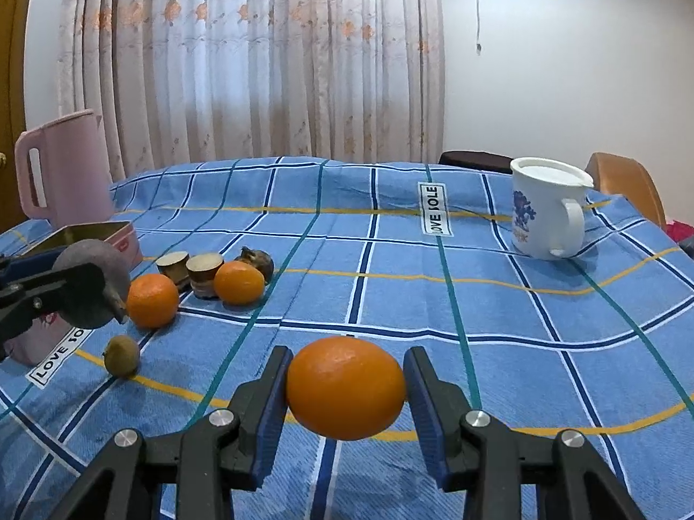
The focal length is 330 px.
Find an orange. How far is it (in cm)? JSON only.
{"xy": [345, 387], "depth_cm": 9.3}
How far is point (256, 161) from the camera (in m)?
0.503
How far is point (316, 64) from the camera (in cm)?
139.1
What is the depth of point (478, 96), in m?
2.125
